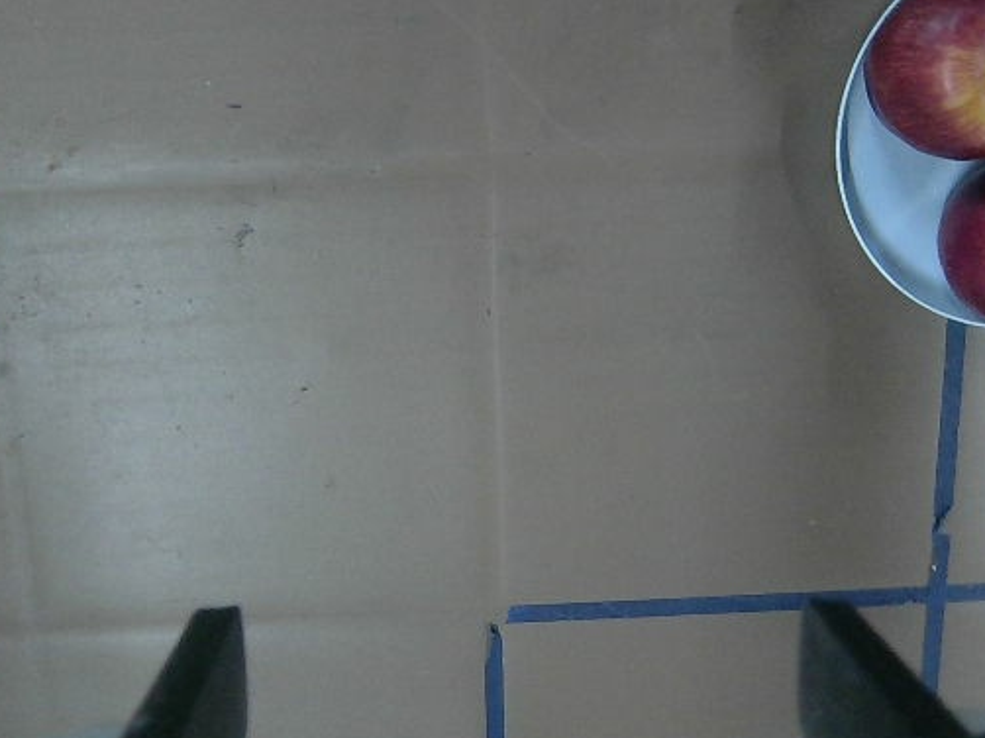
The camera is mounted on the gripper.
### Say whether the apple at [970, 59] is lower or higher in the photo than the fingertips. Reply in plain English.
The apple at [970, 59] is higher in the photo.

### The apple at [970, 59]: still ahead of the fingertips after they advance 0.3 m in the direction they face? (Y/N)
N.

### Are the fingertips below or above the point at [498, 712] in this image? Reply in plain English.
The fingertips appear above the point at [498, 712] in the image.

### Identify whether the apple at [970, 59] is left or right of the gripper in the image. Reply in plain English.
Compared with the jaws, the apple at [970, 59] is off to the right.

